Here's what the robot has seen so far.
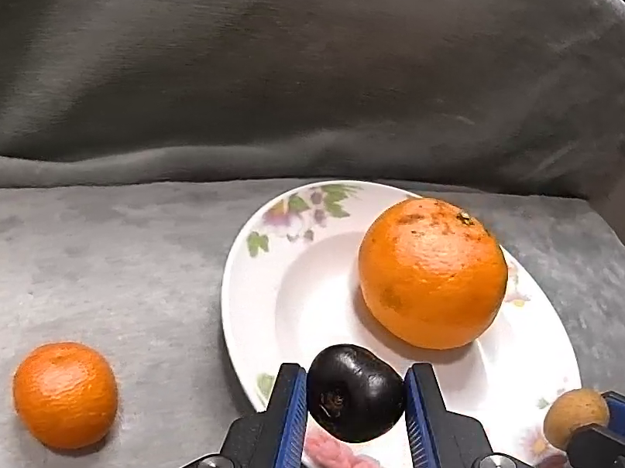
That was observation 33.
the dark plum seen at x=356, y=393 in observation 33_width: 27 mm
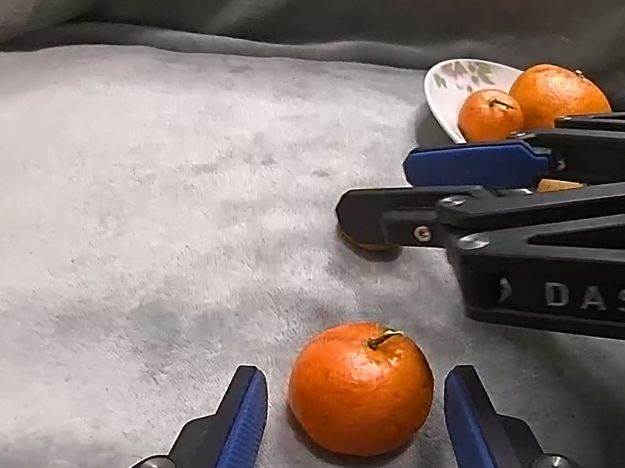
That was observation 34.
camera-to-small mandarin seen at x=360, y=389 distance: 118 mm
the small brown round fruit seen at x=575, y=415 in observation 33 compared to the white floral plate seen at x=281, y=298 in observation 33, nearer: the small brown round fruit
